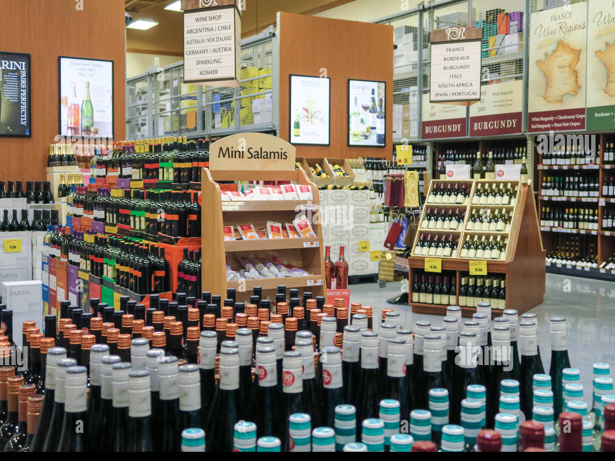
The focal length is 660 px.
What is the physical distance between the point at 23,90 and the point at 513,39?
7.29m

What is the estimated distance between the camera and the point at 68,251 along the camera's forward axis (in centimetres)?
597

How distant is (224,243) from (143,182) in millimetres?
1594

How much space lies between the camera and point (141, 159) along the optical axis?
5535 millimetres

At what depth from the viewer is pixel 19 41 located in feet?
28.6

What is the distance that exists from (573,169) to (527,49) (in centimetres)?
201

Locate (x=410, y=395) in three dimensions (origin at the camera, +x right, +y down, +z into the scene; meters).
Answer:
(0.28, 0.45, 1.81)

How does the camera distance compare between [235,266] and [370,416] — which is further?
[235,266]

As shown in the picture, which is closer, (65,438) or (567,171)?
(65,438)

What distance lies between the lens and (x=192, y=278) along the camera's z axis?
14.2 ft

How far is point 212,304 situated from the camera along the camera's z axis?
2341 mm

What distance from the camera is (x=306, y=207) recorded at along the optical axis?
4.59m

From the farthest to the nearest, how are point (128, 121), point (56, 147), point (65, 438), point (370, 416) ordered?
point (128, 121) → point (56, 147) → point (370, 416) → point (65, 438)

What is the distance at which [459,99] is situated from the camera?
8.94m

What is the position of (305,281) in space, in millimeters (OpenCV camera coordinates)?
(-14, 338, 4391)

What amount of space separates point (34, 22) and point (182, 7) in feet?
8.40

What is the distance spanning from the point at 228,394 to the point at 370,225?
7.64 meters

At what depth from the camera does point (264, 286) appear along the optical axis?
428cm

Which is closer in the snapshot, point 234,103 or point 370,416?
point 370,416

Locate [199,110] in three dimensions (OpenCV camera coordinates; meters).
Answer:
(-1.80, -2.01, 11.14)

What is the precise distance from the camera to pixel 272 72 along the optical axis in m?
9.62

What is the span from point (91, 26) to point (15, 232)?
132 inches

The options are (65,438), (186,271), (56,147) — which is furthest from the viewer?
(56,147)
